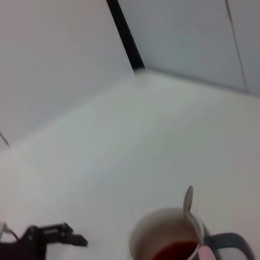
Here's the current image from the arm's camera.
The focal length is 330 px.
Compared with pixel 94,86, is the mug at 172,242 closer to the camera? yep
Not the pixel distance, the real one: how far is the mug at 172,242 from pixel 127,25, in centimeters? 70.5 cm
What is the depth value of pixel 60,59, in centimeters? 86.9 cm
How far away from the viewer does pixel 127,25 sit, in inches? 36.9 in
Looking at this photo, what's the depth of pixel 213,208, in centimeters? 44.4 cm
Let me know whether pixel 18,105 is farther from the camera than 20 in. yep
